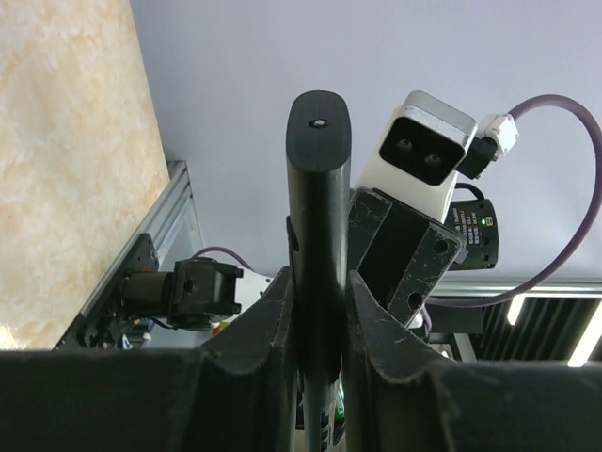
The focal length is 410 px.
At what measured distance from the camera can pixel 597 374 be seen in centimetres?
3.3

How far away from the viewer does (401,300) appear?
21.8 centimetres

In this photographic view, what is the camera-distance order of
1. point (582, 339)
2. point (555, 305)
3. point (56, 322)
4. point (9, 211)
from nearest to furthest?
point (9, 211)
point (56, 322)
point (582, 339)
point (555, 305)

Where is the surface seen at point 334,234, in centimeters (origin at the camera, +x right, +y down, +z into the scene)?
(0.8, 0.2, 9.6)

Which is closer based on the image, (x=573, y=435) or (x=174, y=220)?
(x=573, y=435)

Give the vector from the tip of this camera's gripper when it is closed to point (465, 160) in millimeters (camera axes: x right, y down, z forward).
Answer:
(85, -56, 72)

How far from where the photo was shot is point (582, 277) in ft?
2.889

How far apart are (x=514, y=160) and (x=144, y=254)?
65.8 cm

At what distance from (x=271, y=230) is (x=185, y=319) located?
1.252ft

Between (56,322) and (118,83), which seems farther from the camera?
(118,83)

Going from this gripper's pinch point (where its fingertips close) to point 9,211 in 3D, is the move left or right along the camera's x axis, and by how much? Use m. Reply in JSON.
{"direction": "left", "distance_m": 0.260}

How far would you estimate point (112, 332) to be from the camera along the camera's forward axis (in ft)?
1.687

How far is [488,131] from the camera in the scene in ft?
0.728

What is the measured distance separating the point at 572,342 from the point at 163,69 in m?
3.274

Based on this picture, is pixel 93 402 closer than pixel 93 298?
Yes

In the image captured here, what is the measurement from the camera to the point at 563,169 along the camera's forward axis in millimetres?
735

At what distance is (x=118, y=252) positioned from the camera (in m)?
0.545

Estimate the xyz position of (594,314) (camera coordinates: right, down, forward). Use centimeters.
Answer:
(195.8, 58.6, 259.4)

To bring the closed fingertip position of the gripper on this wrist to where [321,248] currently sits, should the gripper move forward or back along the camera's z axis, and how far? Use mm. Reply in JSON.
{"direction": "back", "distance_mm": 52}

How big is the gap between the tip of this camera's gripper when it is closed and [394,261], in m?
0.086

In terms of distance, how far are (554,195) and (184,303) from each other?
2.319 ft

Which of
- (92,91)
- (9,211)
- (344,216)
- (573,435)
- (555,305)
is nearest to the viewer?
(573,435)

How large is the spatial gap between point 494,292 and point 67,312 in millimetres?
819

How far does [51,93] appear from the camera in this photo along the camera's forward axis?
412 millimetres

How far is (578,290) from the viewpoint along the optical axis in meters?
0.879

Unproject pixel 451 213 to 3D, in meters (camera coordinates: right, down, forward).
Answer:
(0.116, -0.010, 0.307)

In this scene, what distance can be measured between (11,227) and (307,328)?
1.176ft
